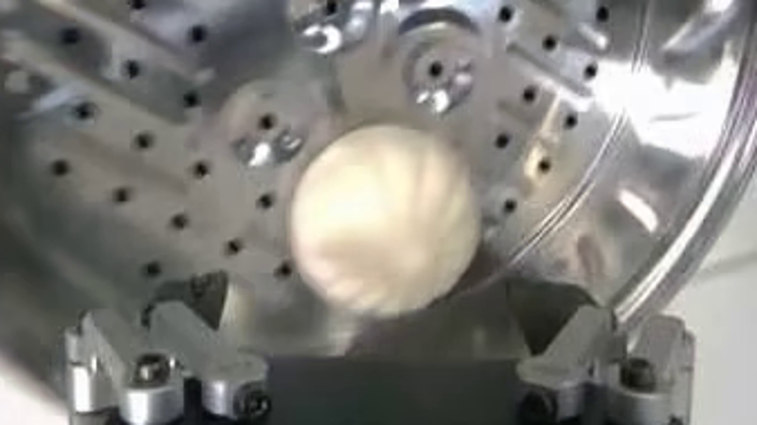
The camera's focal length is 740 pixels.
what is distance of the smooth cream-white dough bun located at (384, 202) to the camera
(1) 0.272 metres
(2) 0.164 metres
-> 1
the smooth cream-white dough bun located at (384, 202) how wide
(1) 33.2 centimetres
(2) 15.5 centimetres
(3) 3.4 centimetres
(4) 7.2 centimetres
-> 4
